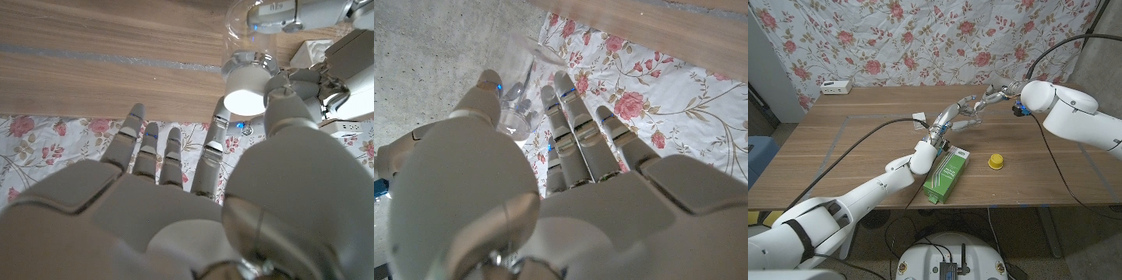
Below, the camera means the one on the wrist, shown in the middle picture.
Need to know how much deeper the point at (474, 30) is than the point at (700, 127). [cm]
21.6

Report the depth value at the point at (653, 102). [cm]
50.0

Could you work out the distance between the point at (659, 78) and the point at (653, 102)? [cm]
6.0

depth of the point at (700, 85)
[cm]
43.8

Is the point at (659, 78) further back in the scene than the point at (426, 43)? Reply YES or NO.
NO.

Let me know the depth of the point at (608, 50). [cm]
58.3

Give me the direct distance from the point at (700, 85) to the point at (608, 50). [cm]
27.0

